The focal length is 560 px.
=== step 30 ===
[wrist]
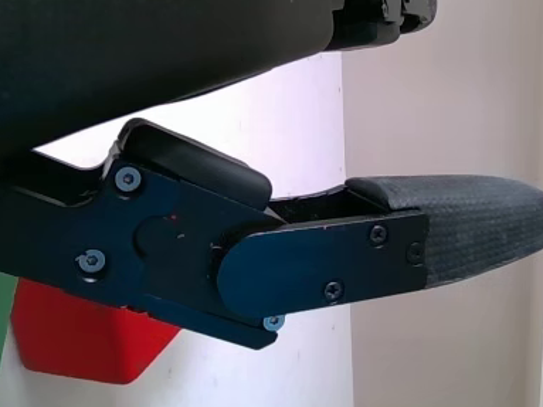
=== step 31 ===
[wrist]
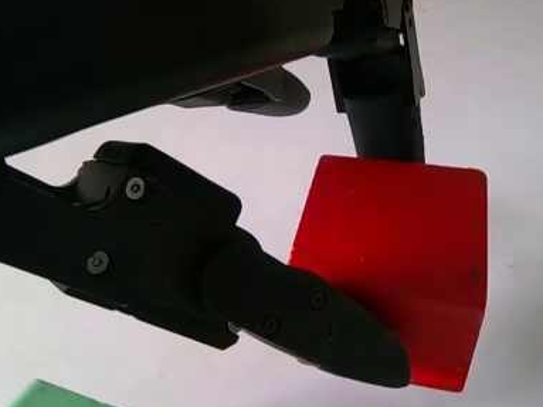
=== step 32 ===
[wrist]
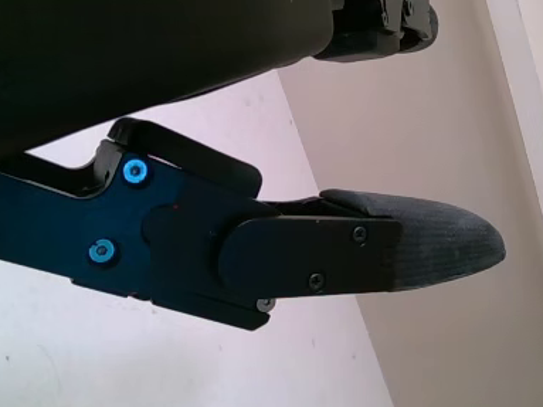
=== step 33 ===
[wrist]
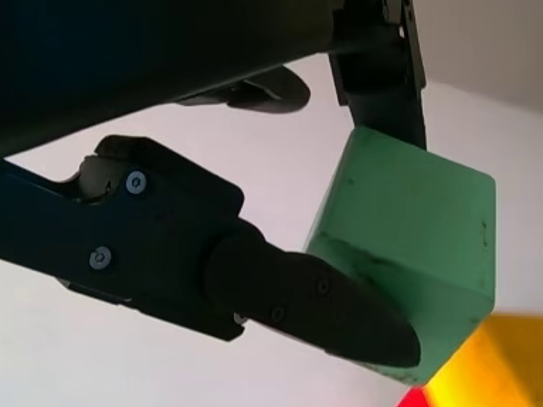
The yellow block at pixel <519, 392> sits 19.4 cm from the camera.
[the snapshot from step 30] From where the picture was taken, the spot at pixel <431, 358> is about 56.2 cm away.
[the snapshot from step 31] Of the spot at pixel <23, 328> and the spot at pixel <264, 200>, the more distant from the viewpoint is the spot at pixel <264, 200>.
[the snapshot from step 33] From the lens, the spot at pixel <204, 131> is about 38.1 cm away.
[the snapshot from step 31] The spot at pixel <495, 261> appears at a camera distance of 23.8 cm.
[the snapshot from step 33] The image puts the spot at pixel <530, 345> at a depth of 21.3 cm.
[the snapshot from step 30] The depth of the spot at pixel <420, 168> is 52.0 cm.
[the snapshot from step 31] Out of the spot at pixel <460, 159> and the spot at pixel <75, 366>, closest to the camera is the spot at pixel <75, 366>.
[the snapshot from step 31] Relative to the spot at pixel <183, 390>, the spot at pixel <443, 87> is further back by 13.1 cm.
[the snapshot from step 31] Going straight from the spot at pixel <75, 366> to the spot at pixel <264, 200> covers 11.3 cm.
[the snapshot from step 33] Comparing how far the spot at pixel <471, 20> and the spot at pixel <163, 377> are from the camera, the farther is the spot at pixel <471, 20>.
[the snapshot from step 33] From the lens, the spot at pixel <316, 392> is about 27.9 cm away.
